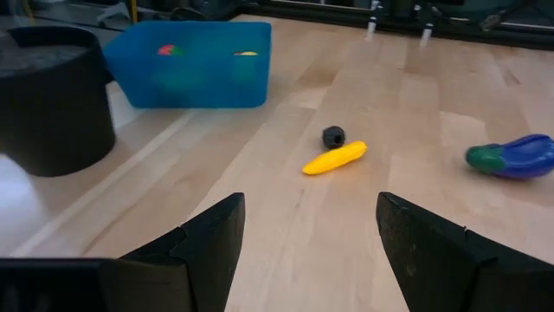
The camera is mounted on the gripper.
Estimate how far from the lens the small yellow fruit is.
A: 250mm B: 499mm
A

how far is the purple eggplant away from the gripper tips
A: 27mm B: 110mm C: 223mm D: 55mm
C

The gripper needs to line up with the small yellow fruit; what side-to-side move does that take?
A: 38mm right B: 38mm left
A

